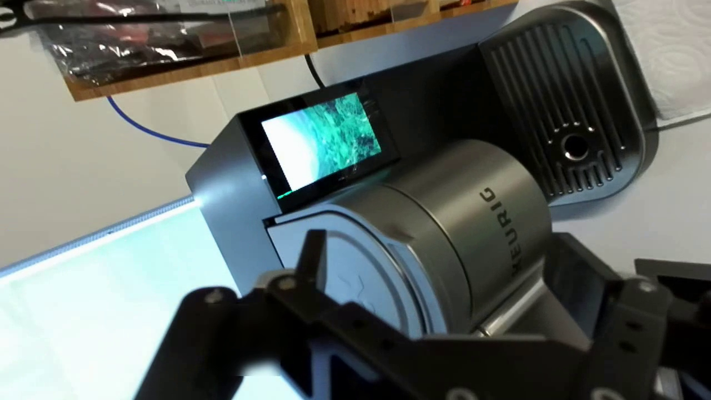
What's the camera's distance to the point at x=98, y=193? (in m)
0.778m
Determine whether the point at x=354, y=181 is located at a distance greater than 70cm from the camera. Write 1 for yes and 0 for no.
0
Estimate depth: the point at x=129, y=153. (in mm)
808mm
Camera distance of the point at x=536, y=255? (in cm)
26.6cm
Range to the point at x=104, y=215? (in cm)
78.4cm
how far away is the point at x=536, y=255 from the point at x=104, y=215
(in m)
0.795m
